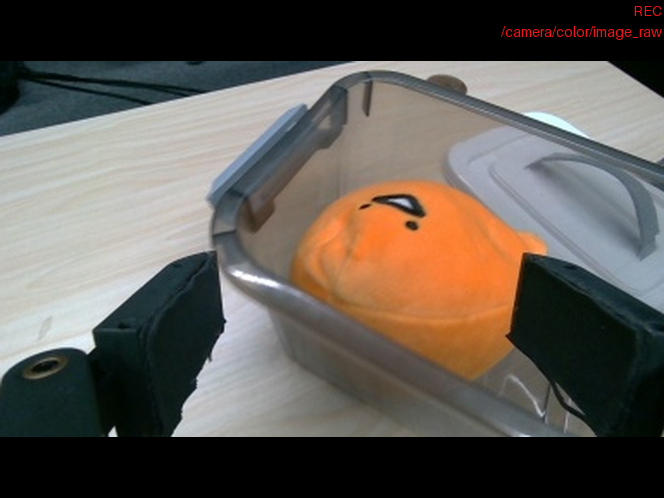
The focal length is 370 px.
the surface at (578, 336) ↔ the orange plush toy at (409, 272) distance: 84 millimetres
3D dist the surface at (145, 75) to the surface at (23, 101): 427 millimetres
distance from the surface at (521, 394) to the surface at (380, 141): 193 millimetres
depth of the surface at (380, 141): 248 millimetres
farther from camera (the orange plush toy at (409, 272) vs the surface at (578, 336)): the orange plush toy at (409, 272)
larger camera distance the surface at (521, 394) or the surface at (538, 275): the surface at (521, 394)
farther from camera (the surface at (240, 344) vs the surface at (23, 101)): the surface at (23, 101)
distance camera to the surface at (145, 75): 1466 millimetres
